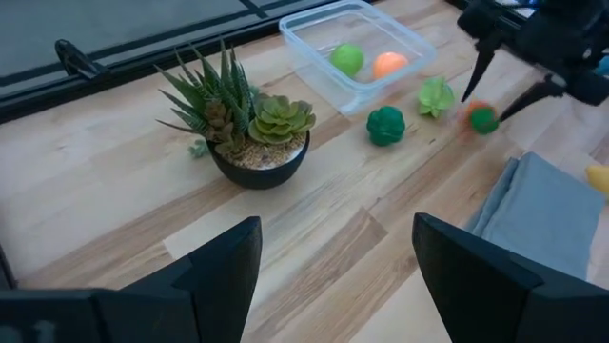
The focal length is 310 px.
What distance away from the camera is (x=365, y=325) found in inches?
10.70

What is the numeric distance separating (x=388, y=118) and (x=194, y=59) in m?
0.289

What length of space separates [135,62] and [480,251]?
1.491ft

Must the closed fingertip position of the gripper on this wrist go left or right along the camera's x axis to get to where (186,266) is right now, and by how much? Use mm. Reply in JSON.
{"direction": "left", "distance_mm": 37}

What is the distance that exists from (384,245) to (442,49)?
0.429m

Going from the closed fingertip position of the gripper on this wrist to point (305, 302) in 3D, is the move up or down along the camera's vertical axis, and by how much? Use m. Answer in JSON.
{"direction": "down", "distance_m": 0.095}

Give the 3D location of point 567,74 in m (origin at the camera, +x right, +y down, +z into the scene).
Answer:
(0.311, -0.119, 0.365)

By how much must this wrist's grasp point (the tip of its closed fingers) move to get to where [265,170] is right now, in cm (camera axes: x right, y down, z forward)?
(-4.8, -2.3, 17.3)

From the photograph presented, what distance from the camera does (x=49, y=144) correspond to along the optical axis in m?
0.331

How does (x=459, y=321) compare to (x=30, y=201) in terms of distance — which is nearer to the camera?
(x=459, y=321)

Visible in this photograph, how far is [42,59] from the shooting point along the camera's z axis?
5.389ft

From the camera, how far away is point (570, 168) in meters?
0.427

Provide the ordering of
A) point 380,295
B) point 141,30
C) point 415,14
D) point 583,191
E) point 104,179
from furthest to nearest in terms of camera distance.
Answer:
point 141,30 > point 415,14 > point 583,191 > point 104,179 > point 380,295

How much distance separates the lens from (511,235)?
0.328 meters

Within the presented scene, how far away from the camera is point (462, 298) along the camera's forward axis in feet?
0.250

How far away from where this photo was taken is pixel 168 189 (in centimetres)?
32.1

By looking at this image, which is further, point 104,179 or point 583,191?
point 583,191

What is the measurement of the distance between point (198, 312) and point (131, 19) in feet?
7.975

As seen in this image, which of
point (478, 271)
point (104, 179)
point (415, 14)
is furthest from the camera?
point (415, 14)

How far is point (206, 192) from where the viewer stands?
0.324 metres

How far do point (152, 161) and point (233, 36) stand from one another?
24.4 cm

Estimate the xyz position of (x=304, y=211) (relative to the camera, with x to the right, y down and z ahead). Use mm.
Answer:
(-3, 40, 328)

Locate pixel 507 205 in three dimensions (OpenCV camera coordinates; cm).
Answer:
(22.4, 3.4, 34.2)

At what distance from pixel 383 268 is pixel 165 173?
0.247 metres

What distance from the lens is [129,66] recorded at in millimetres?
394

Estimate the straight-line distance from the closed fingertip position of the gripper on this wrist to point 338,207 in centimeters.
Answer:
23.0

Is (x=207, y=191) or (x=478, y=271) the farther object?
(x=207, y=191)
